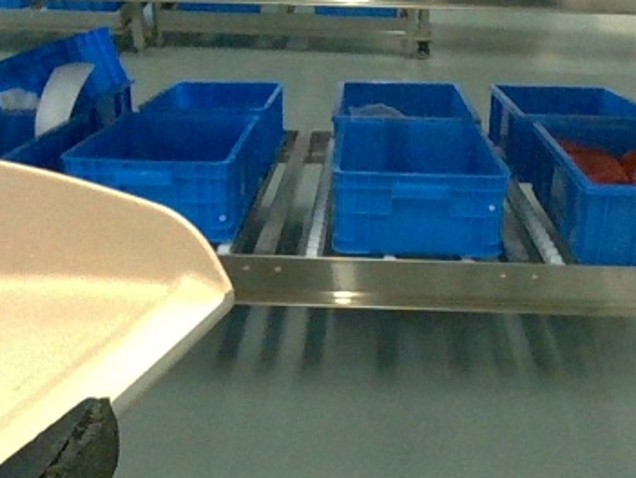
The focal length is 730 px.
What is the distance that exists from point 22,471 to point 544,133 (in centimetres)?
158.1

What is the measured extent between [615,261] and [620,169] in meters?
0.318

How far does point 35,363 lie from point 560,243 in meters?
1.339

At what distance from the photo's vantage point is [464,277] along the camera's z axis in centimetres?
128.8

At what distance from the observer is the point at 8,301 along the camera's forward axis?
11.31 inches

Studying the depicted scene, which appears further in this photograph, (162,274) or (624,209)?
(624,209)

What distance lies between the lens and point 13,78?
69.64 inches

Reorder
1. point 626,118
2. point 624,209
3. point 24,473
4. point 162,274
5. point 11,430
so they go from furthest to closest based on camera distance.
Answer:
point 626,118 > point 624,209 > point 162,274 > point 11,430 > point 24,473

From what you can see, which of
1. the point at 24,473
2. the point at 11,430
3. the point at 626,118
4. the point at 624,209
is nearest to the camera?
the point at 24,473

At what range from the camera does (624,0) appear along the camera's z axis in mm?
1057

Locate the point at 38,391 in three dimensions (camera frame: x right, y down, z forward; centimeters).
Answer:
(-9.1, 5.1, 24.0)

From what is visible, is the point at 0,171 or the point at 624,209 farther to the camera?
the point at 624,209

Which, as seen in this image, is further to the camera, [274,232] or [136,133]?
[136,133]

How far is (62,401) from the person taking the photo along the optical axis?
0.751 ft

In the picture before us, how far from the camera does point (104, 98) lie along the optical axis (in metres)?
1.905

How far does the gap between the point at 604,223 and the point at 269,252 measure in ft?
1.978

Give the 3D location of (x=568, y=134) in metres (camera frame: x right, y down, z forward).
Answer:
(0.577, -0.240, 1.661)

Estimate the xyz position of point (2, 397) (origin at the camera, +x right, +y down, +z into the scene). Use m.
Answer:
(-0.103, 0.052, 0.240)

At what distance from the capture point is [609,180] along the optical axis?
4.902 feet

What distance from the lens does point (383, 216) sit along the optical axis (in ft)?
4.301

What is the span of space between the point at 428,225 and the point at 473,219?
8.2cm

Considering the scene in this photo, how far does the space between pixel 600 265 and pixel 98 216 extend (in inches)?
46.25

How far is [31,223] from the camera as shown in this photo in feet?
0.967
